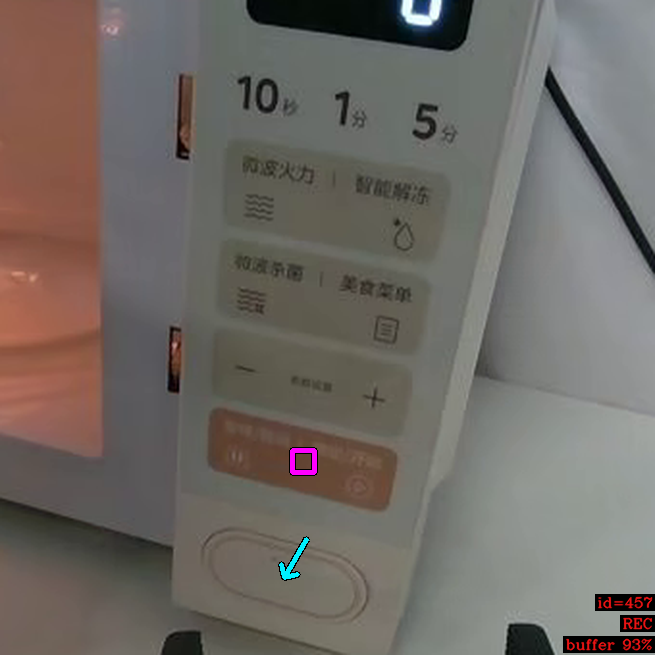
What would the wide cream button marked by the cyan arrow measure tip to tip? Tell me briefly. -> 5.7 cm end to end.
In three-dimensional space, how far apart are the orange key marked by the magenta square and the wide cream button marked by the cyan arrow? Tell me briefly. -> Estimated: 4.7 cm.
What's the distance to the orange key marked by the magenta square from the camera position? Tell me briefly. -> It's 23.3 cm away.
